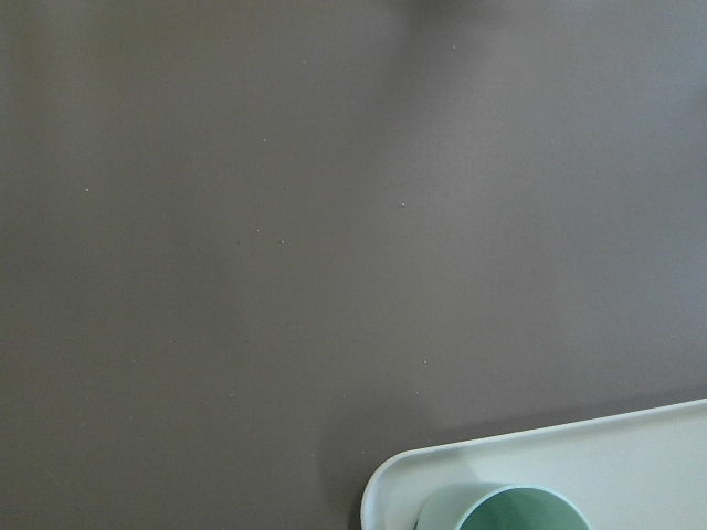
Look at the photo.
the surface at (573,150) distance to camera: 385 mm
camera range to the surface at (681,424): 342 mm
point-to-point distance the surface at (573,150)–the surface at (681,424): 205 mm
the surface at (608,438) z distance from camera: 333 mm
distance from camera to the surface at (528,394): 334 mm
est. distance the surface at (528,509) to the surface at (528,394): 78 mm
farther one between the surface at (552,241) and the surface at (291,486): The surface at (552,241)
